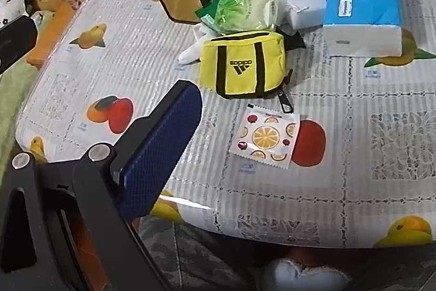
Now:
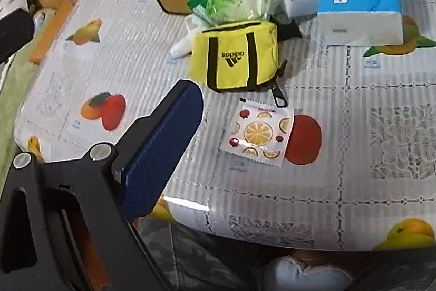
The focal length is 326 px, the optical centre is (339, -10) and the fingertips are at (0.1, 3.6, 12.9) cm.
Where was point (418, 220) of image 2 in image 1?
[417, 218]
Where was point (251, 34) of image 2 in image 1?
[259, 43]
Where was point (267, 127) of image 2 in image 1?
[274, 132]
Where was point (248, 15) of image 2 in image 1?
[256, 26]
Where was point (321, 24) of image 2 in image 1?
[325, 35]
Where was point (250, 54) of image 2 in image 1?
[257, 62]
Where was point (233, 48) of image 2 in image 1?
[241, 56]
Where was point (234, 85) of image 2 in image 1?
[243, 92]
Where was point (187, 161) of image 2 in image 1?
[197, 164]
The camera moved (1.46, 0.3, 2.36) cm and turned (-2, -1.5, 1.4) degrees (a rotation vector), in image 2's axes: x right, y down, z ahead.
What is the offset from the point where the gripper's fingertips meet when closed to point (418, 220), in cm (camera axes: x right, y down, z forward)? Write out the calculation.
In image 1: (417, 218)
Lens distortion: large, but it has little effect on this depth
Without the rotation = (417, 218) rotated by (2, 1.5, -1.4) degrees = (429, 201)
Disparity in y = 201 - 220 = -19 px
Pixels from centre = 201 - (-10) = 211 px
Depth = (focal length * move down - pixels from centre * move ahead) / disparity = (326 * 0.3 - 211 * 2.36) / (-19) = (97.8 - 497.96) / (-19) = -400.16 / (-19) = 21.1 cm
Right of the camera ~ 6.5 cm
Down from the camera ~ 18.7 cm
From the fingertips = (right, down, depth) - fingertips = (6.5, 18.7, 21.1) - (0.1, 3.6, 12.9) = (6.4, 15.1, 8.2) cm
Is that point where the fingertips would close? no
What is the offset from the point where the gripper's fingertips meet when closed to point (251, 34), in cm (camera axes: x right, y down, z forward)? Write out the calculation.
In image 1: (259, 43)
Lens distortion: small
Without the rotation = (259, 43) rotated by (2, 1.5, -1.4) degrees = (270, 33)
Disparity in x = 270 - 251 = 19 px
Pixels from centre = 270 - 339 = -69 px
Depth = (focal length * move right - pixels from centre * move ahead) / disparity = (326 * 1.46 - (-69) * 2.36) / 19 = (475.96 - (-162.84)) / 19 = 638.8 / 19 = 33.6 cm
Right of the camera ~ -9.4 cm
Down from the camera ~ 4.6 cm
From the fingertips = (right, down, depth) - fingertips = (-9.4, 4.6, 33.6) - (0.1, 3.6, 12.9) = (-9.5, 1.0, 20.7) cm
Is that point where the fingertips would close? no
